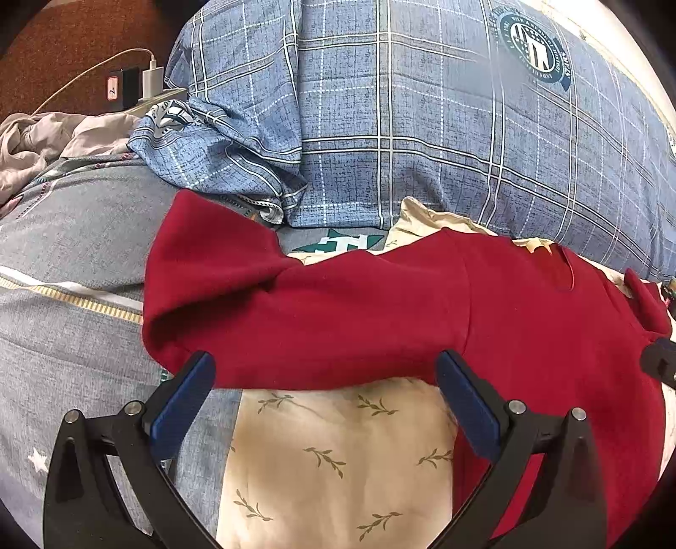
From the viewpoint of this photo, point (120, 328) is 12.9 centimeters away.
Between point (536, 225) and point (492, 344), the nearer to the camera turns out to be point (492, 344).
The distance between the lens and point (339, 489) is 10.6 centimeters.
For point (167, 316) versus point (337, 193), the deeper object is point (337, 193).
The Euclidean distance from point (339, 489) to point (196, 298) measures 13.9 centimeters.
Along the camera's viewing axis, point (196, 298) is 14.4 centimeters out.
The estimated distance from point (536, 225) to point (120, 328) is 46.7 centimeters.
